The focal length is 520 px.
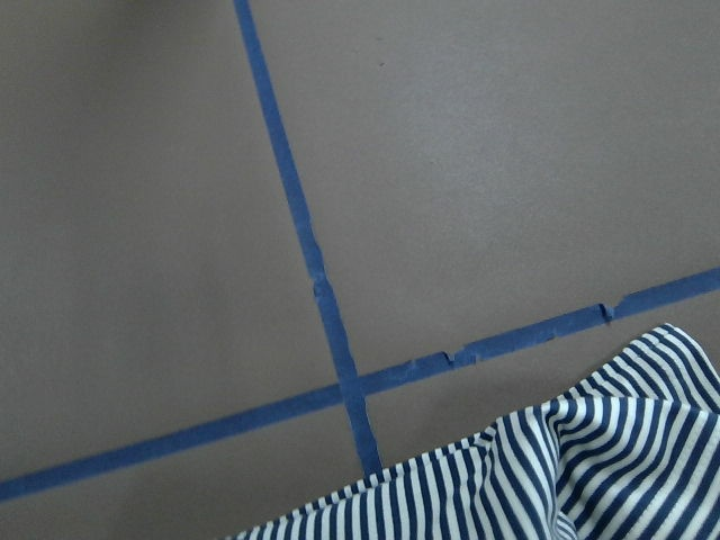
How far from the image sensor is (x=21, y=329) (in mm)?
278

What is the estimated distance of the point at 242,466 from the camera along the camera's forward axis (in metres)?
0.24

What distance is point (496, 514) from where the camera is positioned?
0.666ft

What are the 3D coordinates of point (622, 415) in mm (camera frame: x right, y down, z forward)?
(108, 61, 215)

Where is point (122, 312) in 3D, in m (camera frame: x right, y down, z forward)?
(-0.127, 0.023, 0.276)

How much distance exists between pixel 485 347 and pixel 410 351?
0.04 m

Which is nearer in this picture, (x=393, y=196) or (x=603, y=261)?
(x=603, y=261)

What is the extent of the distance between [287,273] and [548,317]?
13.3 centimetres

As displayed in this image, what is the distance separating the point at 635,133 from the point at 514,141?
0.211ft

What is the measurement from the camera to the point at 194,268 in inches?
11.08

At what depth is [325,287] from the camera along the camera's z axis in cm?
26.9

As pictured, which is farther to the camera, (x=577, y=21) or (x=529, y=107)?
(x=577, y=21)

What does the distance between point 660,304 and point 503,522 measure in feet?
0.42

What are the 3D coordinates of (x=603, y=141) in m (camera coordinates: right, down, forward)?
(0.132, -0.070, 0.284)

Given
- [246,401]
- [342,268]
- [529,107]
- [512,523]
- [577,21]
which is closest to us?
[512,523]

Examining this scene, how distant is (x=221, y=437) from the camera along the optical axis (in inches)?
9.63

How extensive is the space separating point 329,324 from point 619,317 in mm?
139

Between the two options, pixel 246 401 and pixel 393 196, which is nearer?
pixel 246 401

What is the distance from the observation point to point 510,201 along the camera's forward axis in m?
0.28

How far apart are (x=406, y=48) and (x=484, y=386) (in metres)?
0.21

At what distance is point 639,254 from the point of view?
0.26m

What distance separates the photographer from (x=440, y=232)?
0.27 meters

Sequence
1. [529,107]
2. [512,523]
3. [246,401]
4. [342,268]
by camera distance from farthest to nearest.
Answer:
[529,107] → [342,268] → [246,401] → [512,523]
